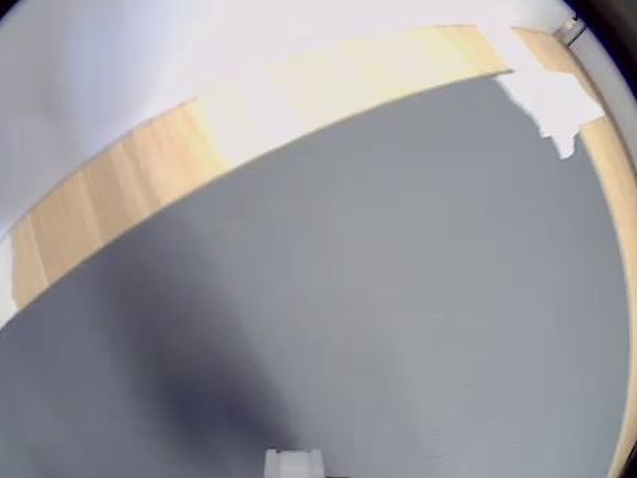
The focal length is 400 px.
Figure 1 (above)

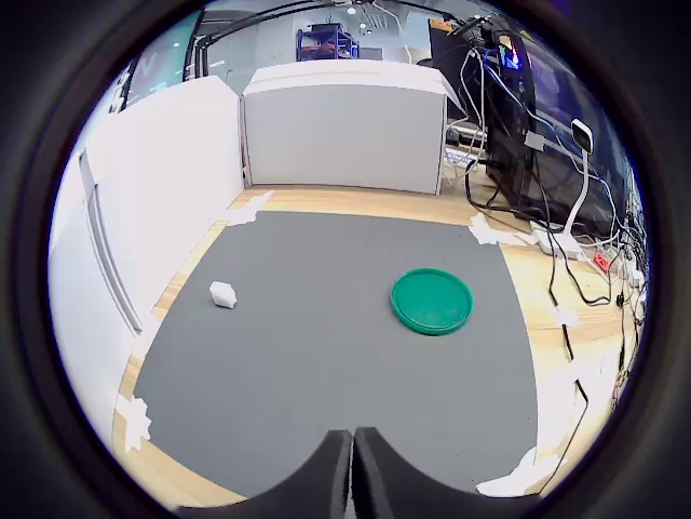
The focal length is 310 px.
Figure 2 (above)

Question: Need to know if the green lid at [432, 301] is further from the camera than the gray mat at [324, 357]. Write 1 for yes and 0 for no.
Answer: 1

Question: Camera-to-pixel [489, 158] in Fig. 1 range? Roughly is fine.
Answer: 11 cm.

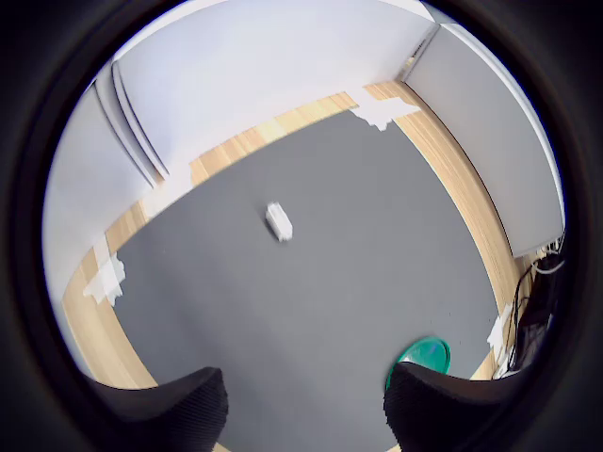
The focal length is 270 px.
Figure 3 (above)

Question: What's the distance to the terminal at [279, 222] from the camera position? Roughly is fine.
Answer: 21 cm.

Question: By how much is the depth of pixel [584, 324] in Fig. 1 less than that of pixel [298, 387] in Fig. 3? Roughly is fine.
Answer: 9 cm.

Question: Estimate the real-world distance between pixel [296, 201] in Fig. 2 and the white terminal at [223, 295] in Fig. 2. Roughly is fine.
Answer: 23 cm.

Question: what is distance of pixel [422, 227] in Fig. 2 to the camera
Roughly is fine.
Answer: 41 cm.

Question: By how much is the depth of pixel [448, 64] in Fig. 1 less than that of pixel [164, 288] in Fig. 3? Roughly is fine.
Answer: 8 cm.

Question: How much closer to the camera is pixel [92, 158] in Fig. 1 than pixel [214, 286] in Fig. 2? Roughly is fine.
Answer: 19 cm.

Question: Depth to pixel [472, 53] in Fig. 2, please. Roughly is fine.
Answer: 36 cm.

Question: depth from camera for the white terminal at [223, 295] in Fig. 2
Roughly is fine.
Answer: 29 cm.

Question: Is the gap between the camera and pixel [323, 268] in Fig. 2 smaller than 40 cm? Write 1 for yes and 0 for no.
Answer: 1

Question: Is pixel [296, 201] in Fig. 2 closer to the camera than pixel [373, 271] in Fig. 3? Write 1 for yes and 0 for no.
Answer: 0

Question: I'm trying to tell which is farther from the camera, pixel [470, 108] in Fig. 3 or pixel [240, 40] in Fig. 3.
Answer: Pixel [470, 108] in Fig. 3.

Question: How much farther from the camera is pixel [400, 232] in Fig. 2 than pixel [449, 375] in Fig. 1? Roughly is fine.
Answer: 29 cm.

